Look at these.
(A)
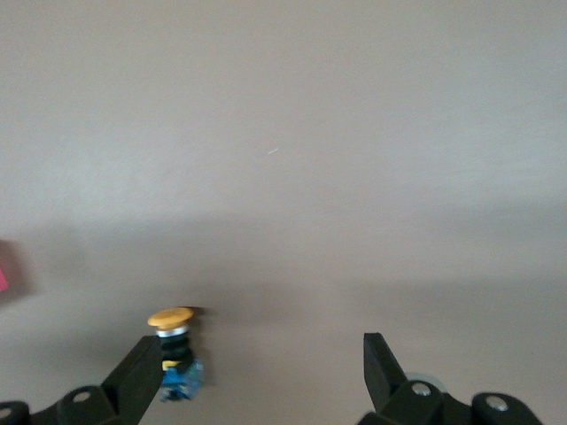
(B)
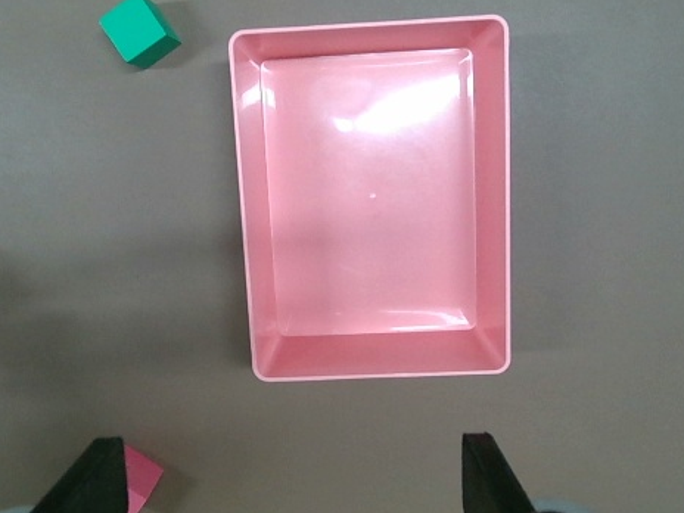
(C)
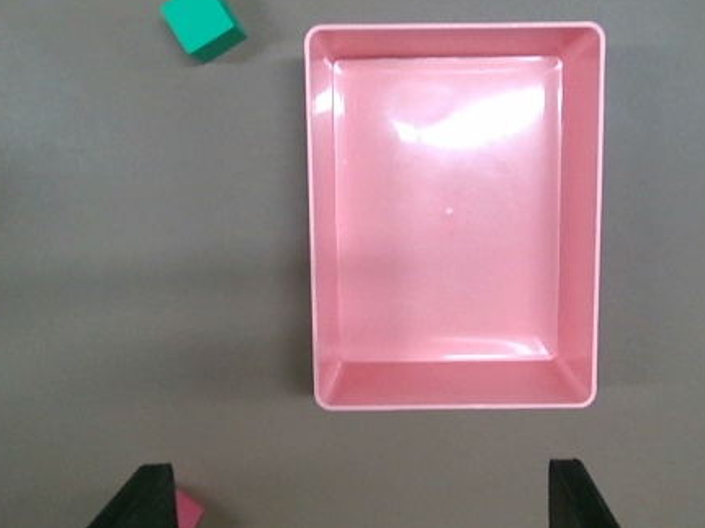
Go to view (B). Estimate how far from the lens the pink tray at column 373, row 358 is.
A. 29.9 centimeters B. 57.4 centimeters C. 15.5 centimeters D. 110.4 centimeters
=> B.
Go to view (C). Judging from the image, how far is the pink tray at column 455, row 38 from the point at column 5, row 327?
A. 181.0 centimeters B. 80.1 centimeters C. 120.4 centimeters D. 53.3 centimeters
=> D.
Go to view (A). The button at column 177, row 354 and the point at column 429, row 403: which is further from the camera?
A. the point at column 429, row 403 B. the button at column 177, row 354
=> B.
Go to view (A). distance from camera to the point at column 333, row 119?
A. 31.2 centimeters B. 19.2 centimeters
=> A.
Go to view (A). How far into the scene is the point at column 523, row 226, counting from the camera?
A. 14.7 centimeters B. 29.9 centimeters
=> B.
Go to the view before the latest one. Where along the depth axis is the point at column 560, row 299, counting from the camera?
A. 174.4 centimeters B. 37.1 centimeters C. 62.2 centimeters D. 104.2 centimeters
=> C.
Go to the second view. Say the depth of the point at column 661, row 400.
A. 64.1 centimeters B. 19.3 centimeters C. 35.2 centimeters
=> A.
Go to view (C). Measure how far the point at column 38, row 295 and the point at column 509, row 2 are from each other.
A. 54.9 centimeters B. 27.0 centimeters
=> A.
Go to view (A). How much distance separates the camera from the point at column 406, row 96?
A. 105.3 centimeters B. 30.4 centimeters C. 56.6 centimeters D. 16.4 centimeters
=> B.
